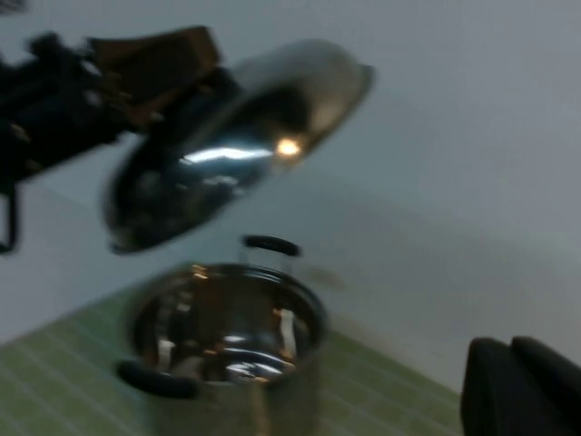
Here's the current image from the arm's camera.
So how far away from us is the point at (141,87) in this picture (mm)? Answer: around 312 millimetres
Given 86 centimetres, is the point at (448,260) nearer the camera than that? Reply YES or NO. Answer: YES
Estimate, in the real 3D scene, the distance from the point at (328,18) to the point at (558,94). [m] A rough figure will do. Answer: around 0.27 metres
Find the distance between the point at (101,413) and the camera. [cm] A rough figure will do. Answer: around 64 centimetres
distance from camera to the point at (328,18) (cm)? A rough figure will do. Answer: around 65 centimetres
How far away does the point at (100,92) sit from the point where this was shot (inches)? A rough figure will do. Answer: around 12 inches
